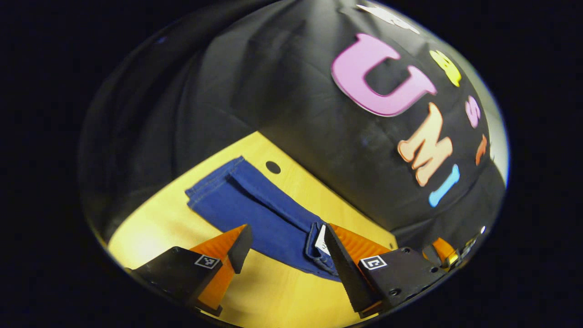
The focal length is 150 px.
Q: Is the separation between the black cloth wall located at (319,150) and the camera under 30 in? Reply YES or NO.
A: YES
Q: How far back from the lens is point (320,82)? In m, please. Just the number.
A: 0.366
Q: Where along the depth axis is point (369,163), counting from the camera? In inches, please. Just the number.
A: 18.8
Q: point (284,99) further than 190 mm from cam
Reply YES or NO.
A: YES
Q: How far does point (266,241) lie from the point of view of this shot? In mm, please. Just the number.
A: 241
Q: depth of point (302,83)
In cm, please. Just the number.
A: 38.2
